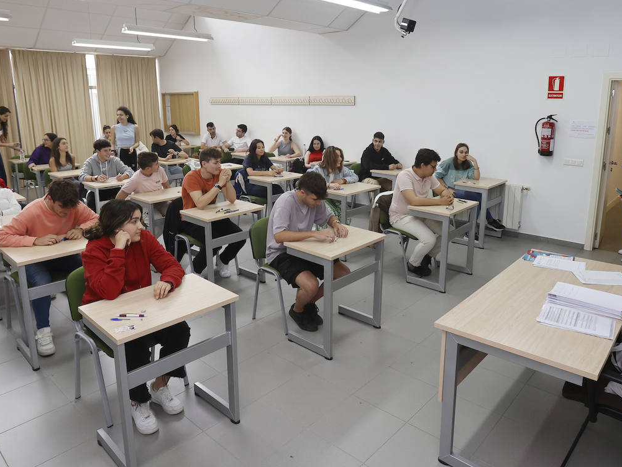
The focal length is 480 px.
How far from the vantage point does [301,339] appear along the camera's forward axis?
11.4 ft

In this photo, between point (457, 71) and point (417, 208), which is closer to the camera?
point (417, 208)

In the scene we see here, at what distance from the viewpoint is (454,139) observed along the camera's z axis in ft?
21.6

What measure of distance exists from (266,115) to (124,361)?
7.67 m

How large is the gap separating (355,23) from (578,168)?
400cm

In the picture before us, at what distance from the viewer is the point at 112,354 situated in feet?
8.01

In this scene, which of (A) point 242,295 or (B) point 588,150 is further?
(B) point 588,150

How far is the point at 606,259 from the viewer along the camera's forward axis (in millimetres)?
5214

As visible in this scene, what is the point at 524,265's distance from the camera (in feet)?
9.32

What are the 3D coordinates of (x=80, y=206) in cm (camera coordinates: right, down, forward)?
(-167, -19, 359)

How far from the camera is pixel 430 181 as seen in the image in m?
4.74

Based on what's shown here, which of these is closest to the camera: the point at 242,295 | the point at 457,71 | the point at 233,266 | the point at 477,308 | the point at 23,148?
the point at 477,308

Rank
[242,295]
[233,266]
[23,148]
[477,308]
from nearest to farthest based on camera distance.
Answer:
[477,308] < [242,295] < [233,266] < [23,148]

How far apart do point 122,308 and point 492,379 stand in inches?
88.0

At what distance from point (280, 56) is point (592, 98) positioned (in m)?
5.36

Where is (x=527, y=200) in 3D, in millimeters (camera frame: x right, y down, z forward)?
(2811, -428, 6042)

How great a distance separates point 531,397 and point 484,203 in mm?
3162

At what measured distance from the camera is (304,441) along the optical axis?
2.50 metres

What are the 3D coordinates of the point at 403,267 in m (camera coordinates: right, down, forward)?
(1.00, 0.36, 5.07)

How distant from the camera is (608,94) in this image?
516cm

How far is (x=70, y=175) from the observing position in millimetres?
6649

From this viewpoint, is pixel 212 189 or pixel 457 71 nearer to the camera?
pixel 212 189

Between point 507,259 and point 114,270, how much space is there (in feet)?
14.2
